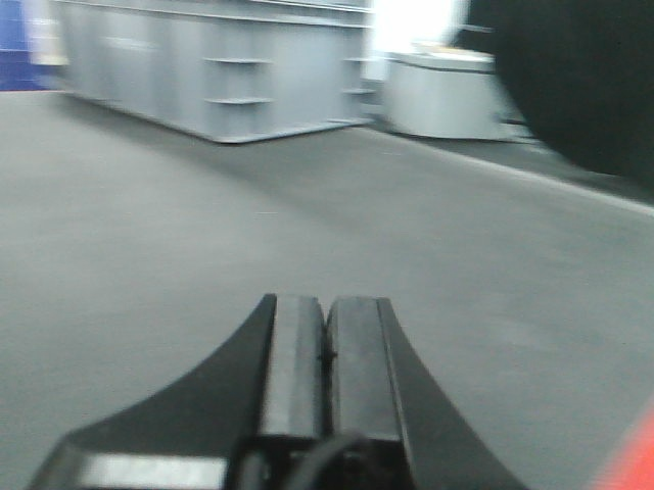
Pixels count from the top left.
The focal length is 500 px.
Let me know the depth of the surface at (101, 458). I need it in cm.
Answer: 5.7
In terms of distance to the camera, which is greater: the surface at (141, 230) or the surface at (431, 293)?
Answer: surface at (141, 230)
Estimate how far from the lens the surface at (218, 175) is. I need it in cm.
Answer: 67.6
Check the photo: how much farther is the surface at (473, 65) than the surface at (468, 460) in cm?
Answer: 91.2
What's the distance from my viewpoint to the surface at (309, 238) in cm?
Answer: 51.0
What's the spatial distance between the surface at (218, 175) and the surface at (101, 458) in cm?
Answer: 63.5
